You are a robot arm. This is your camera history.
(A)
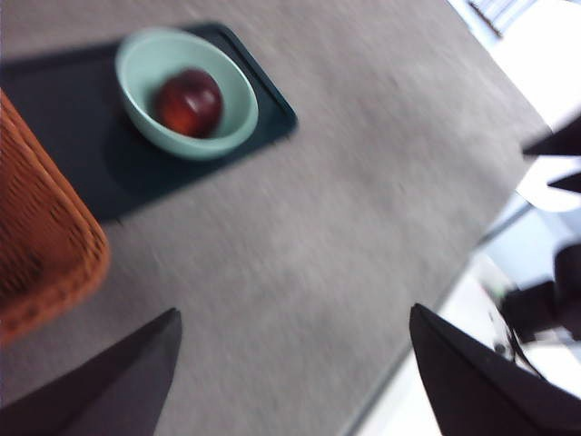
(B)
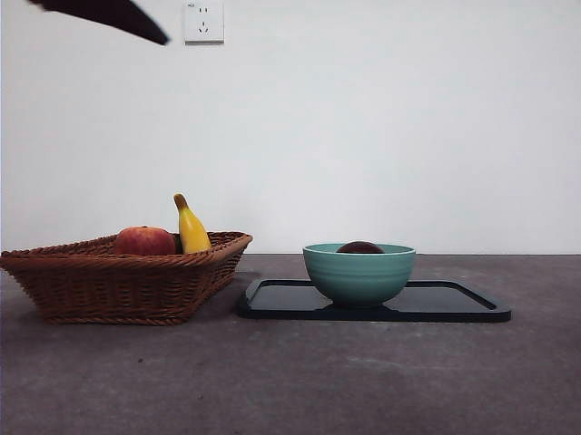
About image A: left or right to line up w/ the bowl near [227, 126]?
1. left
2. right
1.

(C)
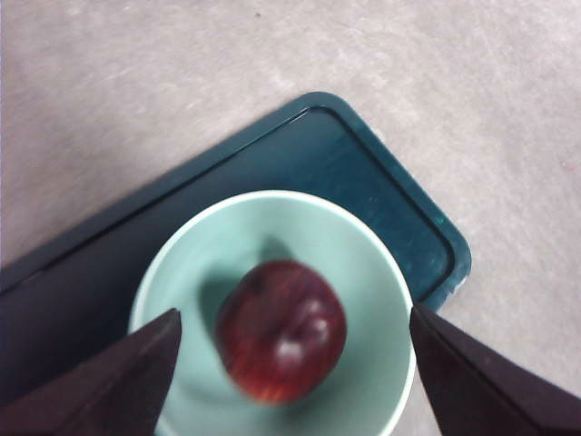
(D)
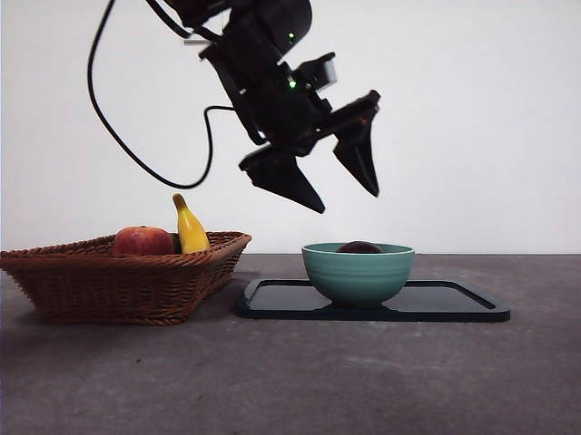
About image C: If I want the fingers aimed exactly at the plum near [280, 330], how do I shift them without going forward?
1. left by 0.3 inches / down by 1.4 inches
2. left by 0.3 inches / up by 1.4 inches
1.

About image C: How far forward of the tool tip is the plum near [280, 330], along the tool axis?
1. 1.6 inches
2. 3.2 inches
1.

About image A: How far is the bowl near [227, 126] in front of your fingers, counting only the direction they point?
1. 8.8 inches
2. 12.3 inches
2.

